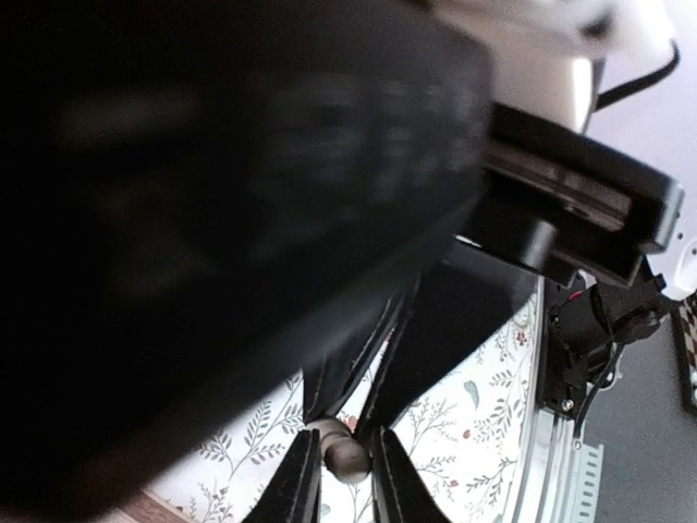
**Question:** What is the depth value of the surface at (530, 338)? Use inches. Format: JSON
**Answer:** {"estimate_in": 13.8}

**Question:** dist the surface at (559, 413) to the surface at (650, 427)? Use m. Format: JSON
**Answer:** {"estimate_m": 0.200}

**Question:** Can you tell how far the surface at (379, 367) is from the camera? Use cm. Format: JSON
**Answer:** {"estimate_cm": 8.5}

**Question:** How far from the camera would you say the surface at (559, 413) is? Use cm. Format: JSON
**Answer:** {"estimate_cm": 30.3}

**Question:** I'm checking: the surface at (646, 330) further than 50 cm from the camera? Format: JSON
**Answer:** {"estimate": false}

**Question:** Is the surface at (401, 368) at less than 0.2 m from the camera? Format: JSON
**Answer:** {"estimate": true}

